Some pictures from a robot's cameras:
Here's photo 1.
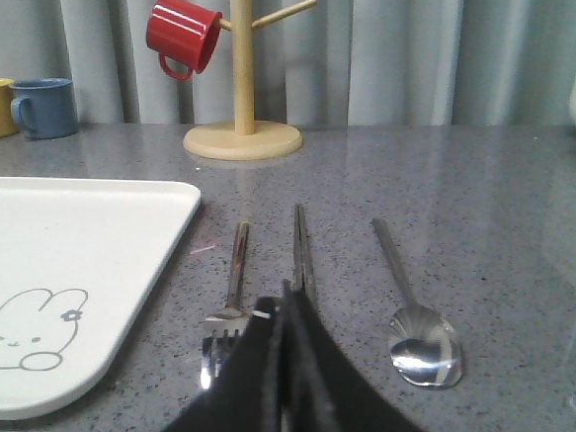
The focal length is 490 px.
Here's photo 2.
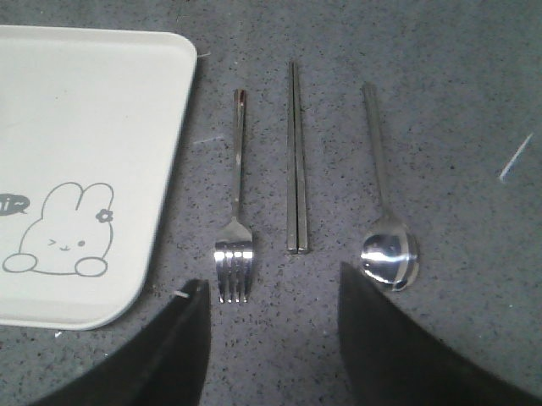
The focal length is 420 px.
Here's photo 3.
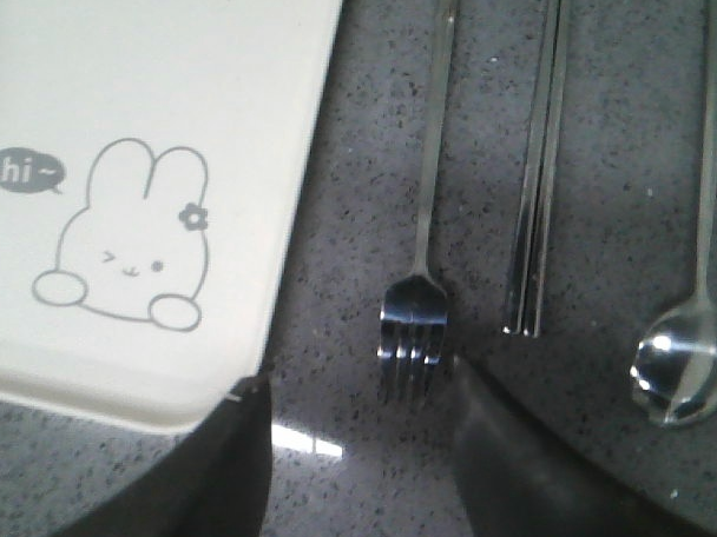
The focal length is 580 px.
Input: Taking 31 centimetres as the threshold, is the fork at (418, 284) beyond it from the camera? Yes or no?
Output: No.
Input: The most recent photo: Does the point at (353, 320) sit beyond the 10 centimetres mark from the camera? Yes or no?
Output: Yes.
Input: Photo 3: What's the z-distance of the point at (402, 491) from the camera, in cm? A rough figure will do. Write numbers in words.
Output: Twenty-two centimetres.
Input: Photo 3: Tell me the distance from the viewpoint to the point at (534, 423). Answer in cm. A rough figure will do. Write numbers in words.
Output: Nine centimetres.
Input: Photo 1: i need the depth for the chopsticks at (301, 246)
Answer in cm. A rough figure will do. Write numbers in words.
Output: Thirty-six centimetres.
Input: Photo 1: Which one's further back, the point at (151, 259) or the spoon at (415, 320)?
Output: The point at (151, 259).
